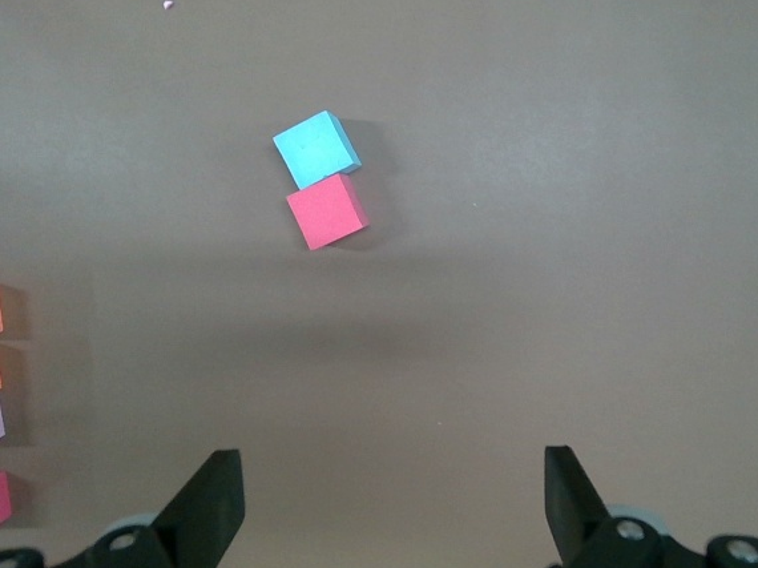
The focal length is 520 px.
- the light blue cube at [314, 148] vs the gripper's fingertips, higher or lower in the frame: higher
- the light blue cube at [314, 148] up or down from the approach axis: up
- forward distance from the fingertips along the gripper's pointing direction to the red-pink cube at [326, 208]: 0.365 meters
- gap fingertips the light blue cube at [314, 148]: 0.401 meters
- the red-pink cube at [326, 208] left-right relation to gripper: left
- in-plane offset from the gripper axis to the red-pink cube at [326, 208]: left 0.088 meters and up 0.077 meters
